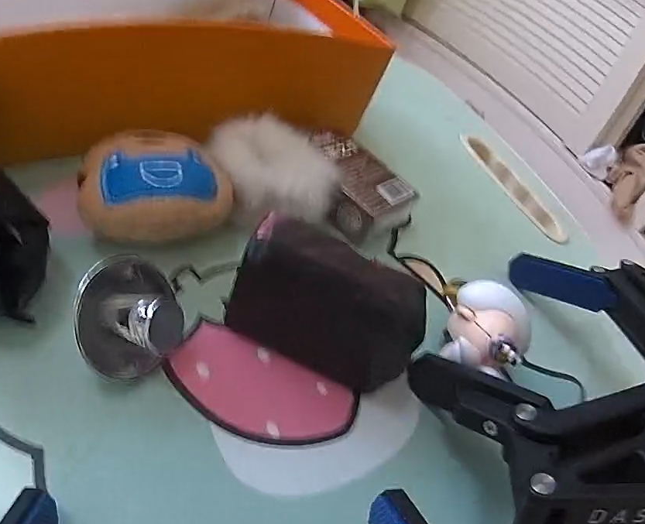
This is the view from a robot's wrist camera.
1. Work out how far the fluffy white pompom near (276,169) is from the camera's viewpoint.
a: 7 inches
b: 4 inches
a
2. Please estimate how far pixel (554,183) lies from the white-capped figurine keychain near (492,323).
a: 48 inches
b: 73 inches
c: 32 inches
c
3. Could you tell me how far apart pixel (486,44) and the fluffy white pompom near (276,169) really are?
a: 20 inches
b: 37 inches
b
